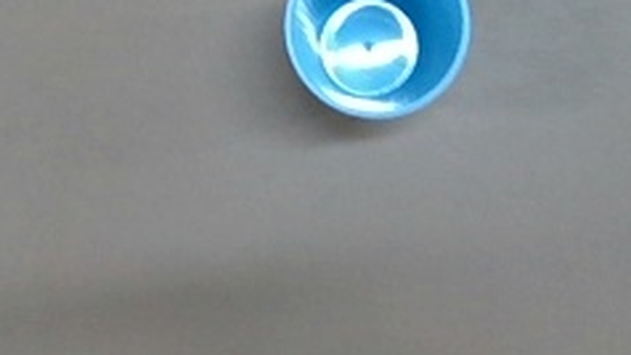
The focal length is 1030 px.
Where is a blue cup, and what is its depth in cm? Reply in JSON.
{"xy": [377, 6], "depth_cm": 54.9}
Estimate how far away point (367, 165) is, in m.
0.57
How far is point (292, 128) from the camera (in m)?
0.57
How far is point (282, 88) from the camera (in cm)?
57.3
